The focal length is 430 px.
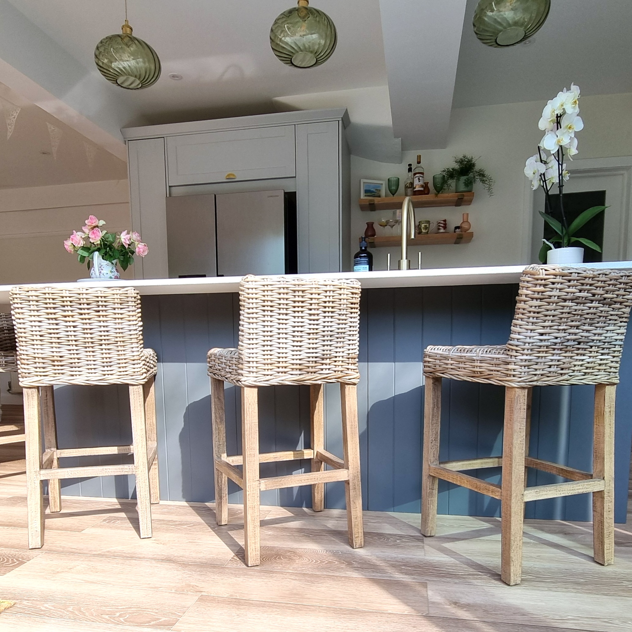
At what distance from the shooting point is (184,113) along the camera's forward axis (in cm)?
354

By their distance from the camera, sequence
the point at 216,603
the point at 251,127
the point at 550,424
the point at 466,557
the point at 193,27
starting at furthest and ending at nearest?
the point at 251,127 > the point at 193,27 > the point at 550,424 > the point at 466,557 > the point at 216,603

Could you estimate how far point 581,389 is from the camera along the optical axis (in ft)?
4.94

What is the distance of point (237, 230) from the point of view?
3.22m

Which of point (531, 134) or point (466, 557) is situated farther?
point (531, 134)

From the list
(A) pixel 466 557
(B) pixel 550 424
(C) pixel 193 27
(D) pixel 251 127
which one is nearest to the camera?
(A) pixel 466 557

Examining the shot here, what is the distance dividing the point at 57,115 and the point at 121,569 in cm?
299

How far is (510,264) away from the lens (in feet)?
11.4

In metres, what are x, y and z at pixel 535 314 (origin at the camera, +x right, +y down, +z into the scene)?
(0.58, 0.00, 1.13)

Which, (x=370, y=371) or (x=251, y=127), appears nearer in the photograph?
(x=370, y=371)

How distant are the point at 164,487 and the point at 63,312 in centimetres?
85

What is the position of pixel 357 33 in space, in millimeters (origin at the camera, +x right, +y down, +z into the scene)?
(248, -1702, 2562)

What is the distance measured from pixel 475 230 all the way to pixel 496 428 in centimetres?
240

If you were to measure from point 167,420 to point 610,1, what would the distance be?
3112mm

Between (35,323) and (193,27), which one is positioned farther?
(193,27)

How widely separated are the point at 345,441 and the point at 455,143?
3.10 meters

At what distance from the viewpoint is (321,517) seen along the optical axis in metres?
1.59

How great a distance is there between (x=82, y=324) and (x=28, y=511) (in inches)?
25.5

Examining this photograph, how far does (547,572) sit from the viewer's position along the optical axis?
1.21m

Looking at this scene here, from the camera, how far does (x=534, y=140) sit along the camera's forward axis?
11.4 ft

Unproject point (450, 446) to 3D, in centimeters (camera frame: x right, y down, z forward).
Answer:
(50, 49, 160)

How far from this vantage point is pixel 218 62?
2857 mm

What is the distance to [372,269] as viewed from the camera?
305 cm
